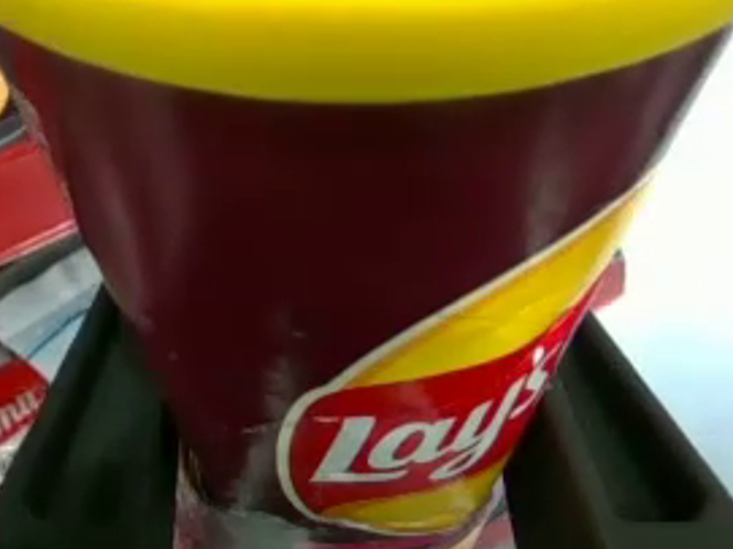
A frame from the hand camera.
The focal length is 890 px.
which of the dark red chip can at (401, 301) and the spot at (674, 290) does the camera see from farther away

The spot at (674, 290) is further away.

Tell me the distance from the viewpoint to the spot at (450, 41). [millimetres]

42 millimetres from the camera.

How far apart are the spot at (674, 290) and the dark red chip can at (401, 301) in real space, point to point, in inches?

About 61 inches, straight-line.

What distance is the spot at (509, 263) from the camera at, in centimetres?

6 centimetres.

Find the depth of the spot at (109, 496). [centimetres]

8 centimetres from the camera.

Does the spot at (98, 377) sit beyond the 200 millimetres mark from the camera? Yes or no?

no

